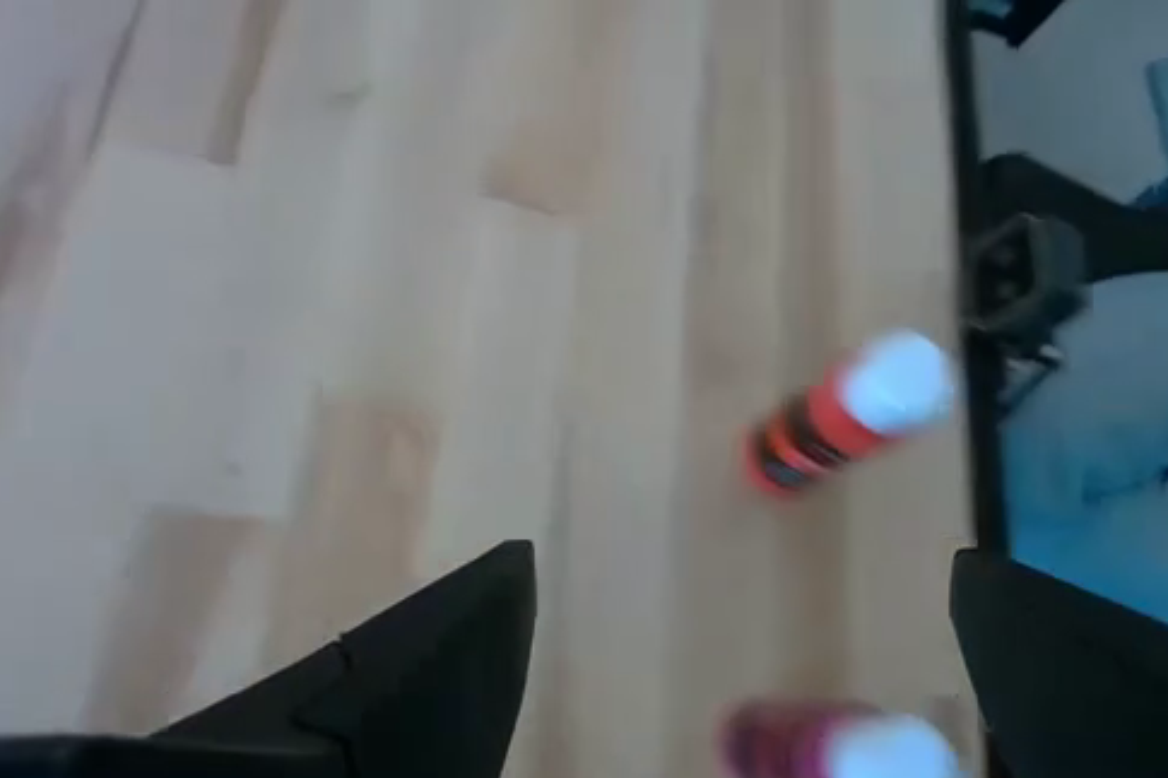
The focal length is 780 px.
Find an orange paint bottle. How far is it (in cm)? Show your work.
Position in the image: (880, 396)
Edge pixels: (826, 373), (868, 454)
Span in pixels = sqrt((868 - 826)^2 + (454 - 373)^2) = 91 px
Real span ≈ 3.0 cm
Distance = focal length * real span / span in pixels = 780 * 3.0 / 91 = 25.7 cm
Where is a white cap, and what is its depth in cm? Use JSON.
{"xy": [892, 762], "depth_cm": 20.0}
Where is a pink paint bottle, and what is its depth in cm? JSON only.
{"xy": [844, 759], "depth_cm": 20.8}
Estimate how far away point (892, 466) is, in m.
0.345
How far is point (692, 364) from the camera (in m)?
0.327
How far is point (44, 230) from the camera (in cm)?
26.1
